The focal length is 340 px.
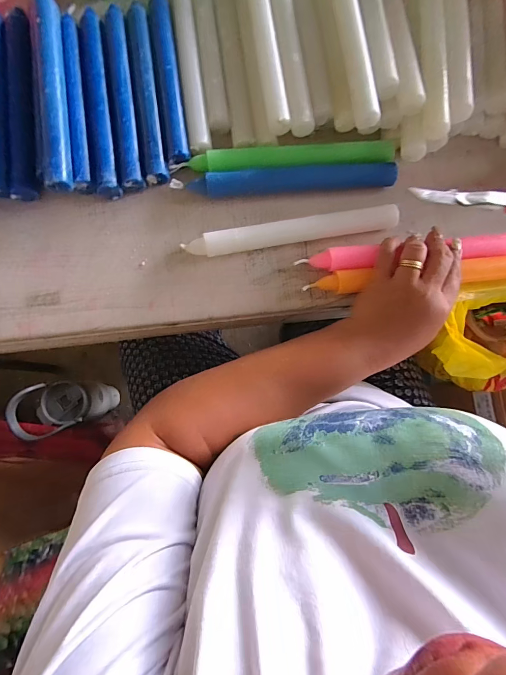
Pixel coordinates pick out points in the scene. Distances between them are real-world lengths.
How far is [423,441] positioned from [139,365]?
38.4 centimetres

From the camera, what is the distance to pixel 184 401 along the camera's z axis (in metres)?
0.274

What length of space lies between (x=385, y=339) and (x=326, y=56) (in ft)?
0.936

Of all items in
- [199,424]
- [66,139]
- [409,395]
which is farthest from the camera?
[409,395]

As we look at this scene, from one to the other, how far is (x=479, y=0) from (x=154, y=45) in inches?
13.42

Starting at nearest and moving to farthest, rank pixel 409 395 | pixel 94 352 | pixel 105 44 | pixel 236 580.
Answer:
1. pixel 236 580
2. pixel 105 44
3. pixel 409 395
4. pixel 94 352

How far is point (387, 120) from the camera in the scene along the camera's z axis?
33.3 centimetres

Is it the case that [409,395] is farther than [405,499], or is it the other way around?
[409,395]

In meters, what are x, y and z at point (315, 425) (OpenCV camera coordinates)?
(0.045, 0.064, 0.245)

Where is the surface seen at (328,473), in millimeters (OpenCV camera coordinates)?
(46, 84, 208)

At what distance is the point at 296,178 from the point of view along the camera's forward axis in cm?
34.5

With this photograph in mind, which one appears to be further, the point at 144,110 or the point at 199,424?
the point at 144,110

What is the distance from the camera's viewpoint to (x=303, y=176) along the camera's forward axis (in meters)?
0.345

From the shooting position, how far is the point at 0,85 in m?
0.320

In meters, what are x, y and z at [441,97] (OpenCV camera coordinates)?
(0.172, -0.219, 0.307)

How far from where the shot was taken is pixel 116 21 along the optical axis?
13.60 inches

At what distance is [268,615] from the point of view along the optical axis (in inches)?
5.88

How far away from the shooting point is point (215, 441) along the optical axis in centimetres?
27.2

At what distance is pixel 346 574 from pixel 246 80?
1.388 ft

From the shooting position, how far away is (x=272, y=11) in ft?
1.118

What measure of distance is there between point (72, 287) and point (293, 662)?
0.316 m

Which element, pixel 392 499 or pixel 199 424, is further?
pixel 199 424

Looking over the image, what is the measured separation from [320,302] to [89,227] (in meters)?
0.238
